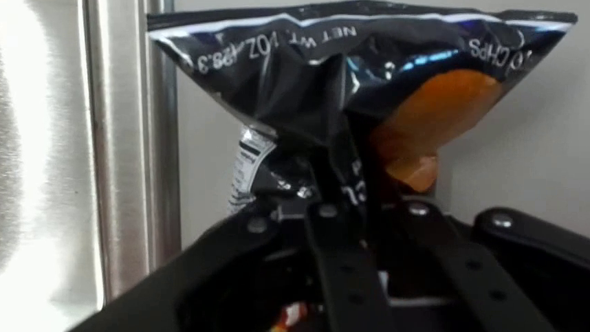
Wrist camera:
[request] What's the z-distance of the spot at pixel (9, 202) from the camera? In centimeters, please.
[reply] 33.0 cm
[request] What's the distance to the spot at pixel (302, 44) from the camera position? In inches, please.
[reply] 5.2 in
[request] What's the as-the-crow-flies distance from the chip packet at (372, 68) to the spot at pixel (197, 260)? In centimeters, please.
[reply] 6.6 cm
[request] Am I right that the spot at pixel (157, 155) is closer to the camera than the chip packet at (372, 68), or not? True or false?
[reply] false
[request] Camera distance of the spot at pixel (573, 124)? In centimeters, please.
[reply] 27.9 cm
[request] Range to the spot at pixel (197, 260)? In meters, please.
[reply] 0.107 m
